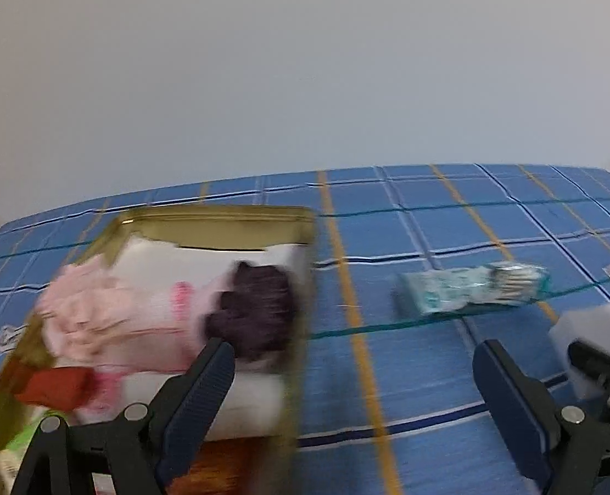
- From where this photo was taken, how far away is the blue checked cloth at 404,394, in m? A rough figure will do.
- about 0.18 m
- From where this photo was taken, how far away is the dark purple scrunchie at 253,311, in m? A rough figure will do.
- about 0.16 m
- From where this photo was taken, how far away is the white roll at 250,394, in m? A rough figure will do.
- about 0.15 m
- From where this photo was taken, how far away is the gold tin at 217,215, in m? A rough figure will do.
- about 0.29 m
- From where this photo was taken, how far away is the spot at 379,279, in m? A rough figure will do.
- about 0.27 m
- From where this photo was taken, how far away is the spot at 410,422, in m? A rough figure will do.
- about 0.17 m
